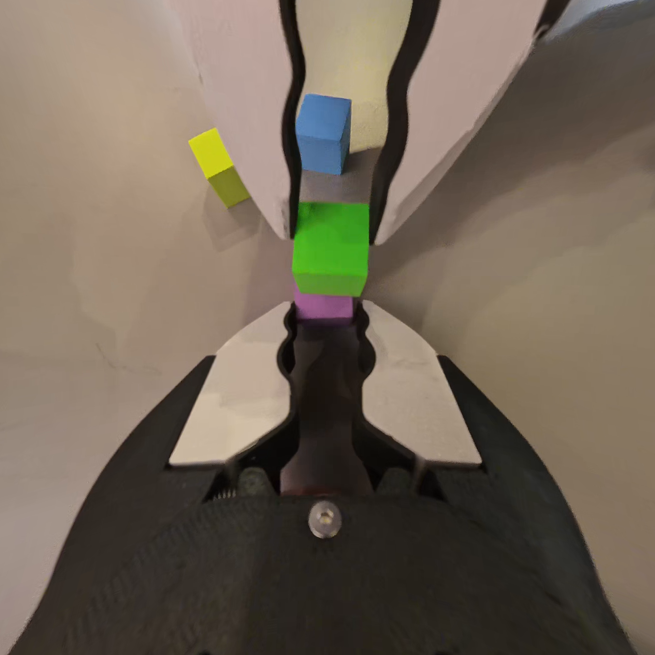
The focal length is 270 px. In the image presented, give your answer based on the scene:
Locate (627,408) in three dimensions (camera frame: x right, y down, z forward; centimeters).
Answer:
(14.3, 3.9, 13.1)

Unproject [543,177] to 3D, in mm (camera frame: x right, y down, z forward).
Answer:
(121, -84, 154)

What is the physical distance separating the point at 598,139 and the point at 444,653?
0.777 feet

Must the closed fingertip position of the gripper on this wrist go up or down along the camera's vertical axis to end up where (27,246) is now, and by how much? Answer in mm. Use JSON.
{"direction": "up", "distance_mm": 38}

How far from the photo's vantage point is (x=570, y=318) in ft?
0.459

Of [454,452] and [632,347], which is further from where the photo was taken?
[632,347]

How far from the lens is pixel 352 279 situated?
0.307 feet

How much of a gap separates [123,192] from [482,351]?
0.737 ft

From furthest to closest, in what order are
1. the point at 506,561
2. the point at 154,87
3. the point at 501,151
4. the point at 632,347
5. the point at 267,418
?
the point at 154,87, the point at 501,151, the point at 632,347, the point at 267,418, the point at 506,561

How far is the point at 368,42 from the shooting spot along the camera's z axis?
177 mm

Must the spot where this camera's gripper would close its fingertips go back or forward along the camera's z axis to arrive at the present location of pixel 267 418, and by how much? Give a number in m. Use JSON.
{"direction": "back", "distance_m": 0.071}

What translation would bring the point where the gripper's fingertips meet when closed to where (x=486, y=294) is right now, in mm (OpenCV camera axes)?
(84, -7, 2)

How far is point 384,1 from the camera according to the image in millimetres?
182

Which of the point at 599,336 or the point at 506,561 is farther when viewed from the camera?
the point at 599,336

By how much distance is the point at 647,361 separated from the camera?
0.134 meters

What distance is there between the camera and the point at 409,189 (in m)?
0.077

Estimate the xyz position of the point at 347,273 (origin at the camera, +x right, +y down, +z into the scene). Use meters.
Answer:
(0.007, -0.018, 0.090)

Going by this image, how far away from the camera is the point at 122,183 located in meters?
0.168

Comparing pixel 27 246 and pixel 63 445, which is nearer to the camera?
pixel 63 445

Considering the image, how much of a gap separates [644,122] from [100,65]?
340mm

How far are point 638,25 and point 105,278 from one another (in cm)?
35.4

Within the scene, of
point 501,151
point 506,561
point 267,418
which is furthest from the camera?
point 501,151

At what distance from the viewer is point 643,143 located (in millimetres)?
154

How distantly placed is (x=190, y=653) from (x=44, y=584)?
6.64 inches

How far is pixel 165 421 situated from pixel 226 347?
31mm

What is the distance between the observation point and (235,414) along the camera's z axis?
7.2 centimetres

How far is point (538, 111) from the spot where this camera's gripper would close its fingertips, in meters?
0.171
